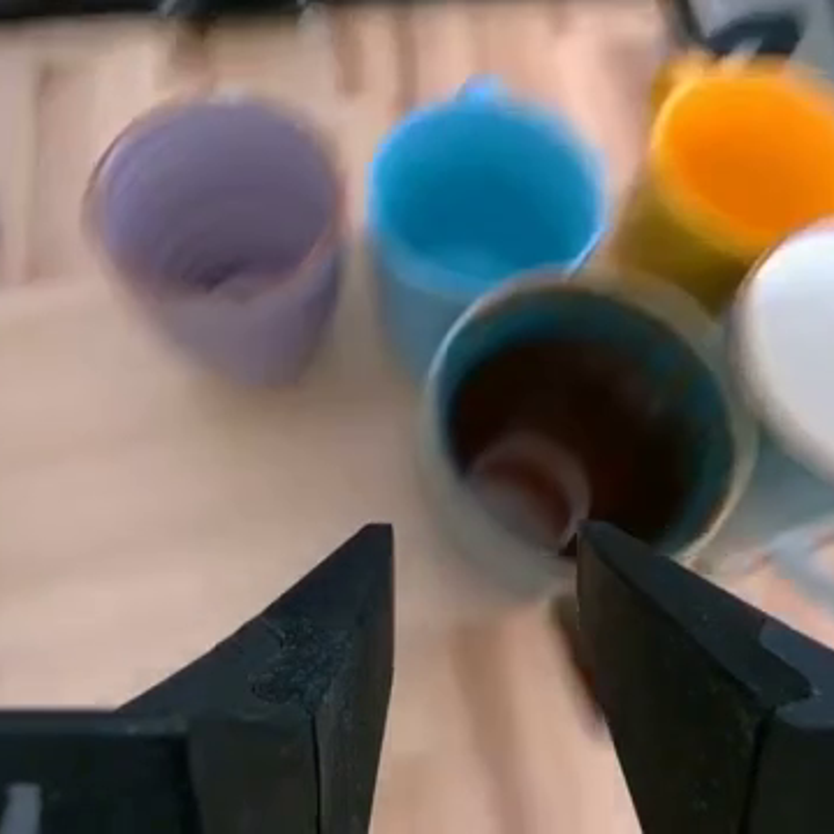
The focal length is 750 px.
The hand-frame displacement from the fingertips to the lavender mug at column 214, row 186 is 3.7 inches to the left, 1.5 inches up and 8.4 inches forward.
